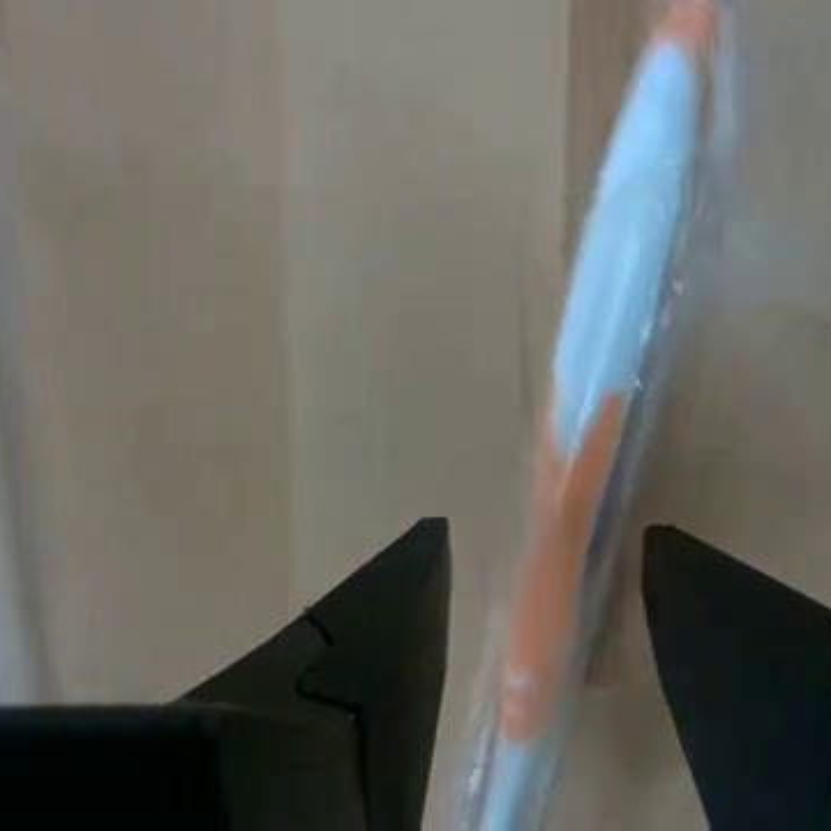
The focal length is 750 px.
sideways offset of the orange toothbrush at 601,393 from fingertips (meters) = right 0.009
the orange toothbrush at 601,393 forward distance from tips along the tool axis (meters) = 0.016
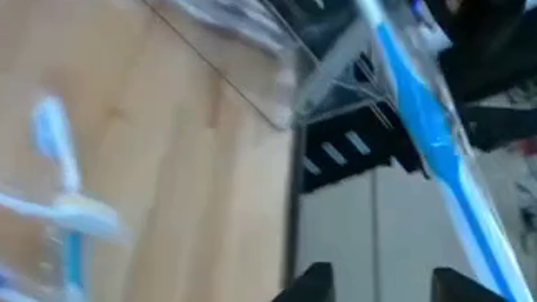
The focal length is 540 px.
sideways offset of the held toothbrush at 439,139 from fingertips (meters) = right 0.024
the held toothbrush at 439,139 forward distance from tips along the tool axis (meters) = 0.078
